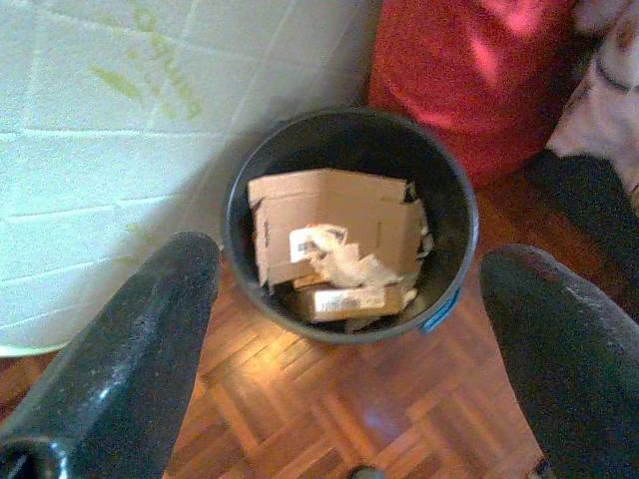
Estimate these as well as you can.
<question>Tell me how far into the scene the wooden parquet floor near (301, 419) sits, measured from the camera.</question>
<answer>approximately 68.2 cm</answer>
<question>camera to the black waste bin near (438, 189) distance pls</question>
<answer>approximately 54.6 cm</answer>
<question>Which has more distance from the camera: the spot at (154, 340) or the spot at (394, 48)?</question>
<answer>the spot at (394, 48)</answer>
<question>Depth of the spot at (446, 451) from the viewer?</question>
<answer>approximately 65.0 cm</answer>
